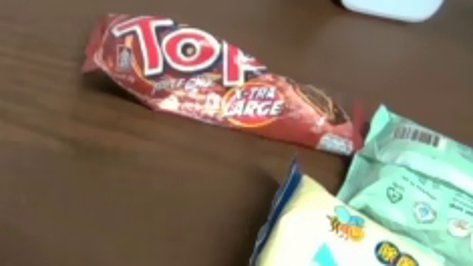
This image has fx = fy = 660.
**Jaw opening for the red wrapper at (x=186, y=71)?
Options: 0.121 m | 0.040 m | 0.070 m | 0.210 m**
0.040 m

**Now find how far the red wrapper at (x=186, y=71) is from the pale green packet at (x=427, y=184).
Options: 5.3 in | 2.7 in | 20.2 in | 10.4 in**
5.3 in

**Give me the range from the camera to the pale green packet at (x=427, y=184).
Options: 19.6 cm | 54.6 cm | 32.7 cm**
32.7 cm

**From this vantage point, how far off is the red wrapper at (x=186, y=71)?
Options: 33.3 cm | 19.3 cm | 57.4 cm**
33.3 cm

